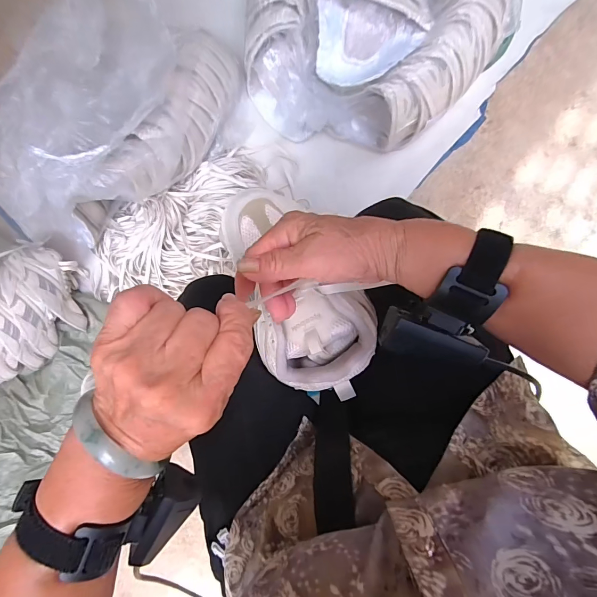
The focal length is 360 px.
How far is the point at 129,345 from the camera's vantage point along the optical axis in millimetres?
168

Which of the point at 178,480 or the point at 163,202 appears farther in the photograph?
the point at 163,202

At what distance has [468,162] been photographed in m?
0.805

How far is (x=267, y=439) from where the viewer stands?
35.0 centimetres

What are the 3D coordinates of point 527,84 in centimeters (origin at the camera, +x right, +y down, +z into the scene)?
(44.8, -41.8, 82.0)

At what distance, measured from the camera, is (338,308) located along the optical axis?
0.333 metres

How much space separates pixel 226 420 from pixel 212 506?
0.314 feet

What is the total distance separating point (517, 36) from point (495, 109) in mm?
160

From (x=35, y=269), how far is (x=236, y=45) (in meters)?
0.687

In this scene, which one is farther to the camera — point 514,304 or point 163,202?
point 163,202

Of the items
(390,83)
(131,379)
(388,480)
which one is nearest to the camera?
(131,379)

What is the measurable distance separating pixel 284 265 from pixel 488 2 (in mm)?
696

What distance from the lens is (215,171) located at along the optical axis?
0.733 meters

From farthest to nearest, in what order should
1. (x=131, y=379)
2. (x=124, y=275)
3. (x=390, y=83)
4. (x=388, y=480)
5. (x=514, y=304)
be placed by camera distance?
1. (x=124, y=275)
2. (x=390, y=83)
3. (x=388, y=480)
4. (x=514, y=304)
5. (x=131, y=379)

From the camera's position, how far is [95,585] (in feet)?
0.627

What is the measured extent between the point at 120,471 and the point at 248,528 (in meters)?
0.193

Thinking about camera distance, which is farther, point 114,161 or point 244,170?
point 244,170

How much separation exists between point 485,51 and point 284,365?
27.26 inches

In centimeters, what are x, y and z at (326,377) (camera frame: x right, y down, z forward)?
(2.4, 7.7, 34.1)

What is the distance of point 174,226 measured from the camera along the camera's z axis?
0.731 m

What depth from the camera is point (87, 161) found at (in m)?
0.535

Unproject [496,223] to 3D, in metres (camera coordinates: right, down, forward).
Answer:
(0.392, -0.144, 0.799)

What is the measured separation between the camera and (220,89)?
724 millimetres
